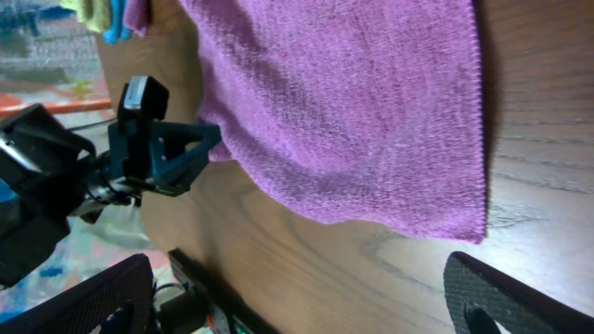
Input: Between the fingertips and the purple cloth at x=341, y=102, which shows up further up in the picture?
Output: the purple cloth at x=341, y=102
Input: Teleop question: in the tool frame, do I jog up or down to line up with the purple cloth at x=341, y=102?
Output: up
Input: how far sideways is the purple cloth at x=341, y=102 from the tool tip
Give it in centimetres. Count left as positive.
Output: -3.0
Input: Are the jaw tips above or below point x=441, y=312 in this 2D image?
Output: above
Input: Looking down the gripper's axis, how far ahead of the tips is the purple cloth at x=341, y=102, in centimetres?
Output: 12.9
